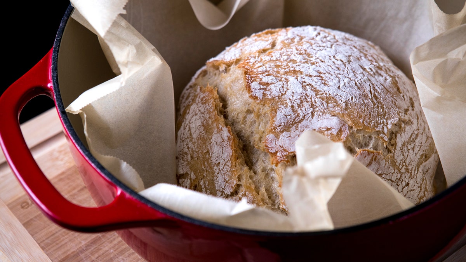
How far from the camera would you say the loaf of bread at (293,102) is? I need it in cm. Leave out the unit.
49.7
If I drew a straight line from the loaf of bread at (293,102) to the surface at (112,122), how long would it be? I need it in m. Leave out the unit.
0.137
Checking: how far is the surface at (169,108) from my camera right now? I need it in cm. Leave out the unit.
52.9
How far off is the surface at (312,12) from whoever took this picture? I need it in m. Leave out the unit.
0.649
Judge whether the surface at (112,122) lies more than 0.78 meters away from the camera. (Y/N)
N
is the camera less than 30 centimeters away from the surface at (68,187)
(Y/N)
N
